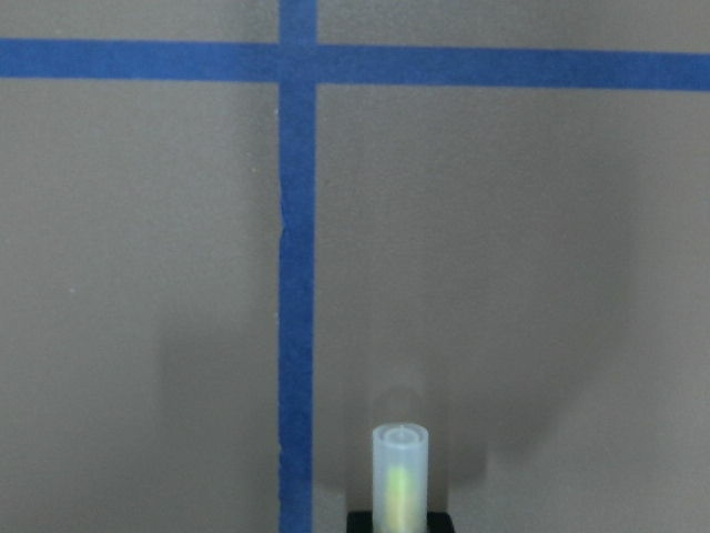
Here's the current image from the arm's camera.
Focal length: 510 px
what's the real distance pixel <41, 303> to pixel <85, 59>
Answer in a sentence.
Pixel <85, 59> lies at a distance from pixel <41, 303> of about 7.0 cm.
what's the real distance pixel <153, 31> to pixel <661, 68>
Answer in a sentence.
Pixel <661, 68> lies at a distance from pixel <153, 31> of about 13.9 cm.
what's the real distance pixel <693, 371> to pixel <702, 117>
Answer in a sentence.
Pixel <702, 117> lies at a distance from pixel <693, 371> of about 7.5 cm.
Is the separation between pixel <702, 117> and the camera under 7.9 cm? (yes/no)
No
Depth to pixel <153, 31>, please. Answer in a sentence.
Pixel <153, 31> lies at roughly 13.7 cm from the camera.
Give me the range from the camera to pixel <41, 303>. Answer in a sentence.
From the lens, pixel <41, 303> is about 14.7 cm away.
